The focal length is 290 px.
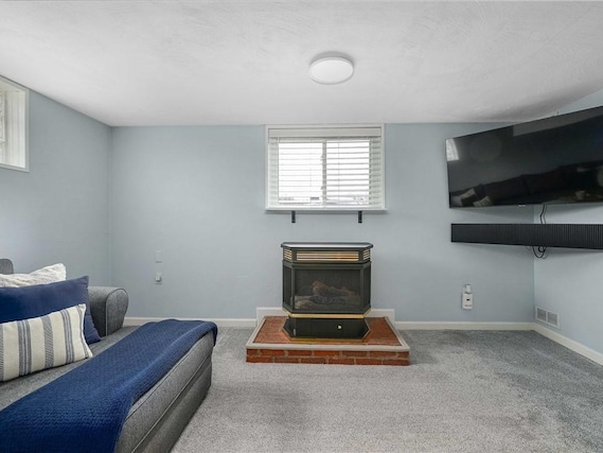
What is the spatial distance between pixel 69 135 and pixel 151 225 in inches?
44.6

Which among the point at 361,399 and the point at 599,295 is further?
the point at 599,295

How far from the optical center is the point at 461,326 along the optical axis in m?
3.15

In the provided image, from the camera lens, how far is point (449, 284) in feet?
10.4

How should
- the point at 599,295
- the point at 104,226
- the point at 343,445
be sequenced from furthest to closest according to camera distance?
the point at 104,226, the point at 599,295, the point at 343,445

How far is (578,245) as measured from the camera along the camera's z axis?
2345 millimetres

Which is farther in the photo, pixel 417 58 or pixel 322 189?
pixel 322 189

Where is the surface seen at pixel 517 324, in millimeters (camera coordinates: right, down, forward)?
(2373, 1069, 3106)

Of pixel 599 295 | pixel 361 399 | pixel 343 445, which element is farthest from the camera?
pixel 599 295

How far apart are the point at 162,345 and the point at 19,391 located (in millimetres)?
563

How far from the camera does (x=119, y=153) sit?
11.1 feet

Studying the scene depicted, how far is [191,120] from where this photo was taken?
3.18 meters

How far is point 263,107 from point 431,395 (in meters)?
2.77

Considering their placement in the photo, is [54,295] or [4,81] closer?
[54,295]

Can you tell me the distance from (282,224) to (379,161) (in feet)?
4.31

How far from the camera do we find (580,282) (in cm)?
255

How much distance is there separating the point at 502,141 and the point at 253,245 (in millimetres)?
2742

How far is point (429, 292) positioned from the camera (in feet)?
10.5

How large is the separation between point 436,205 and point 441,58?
1.65 meters

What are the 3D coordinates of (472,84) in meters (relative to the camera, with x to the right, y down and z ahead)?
(1.37, -1.14, 2.29)

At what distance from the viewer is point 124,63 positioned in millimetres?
2047

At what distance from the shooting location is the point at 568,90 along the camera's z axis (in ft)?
7.86

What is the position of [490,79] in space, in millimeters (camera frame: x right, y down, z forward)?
(1460, -1139, 2195)
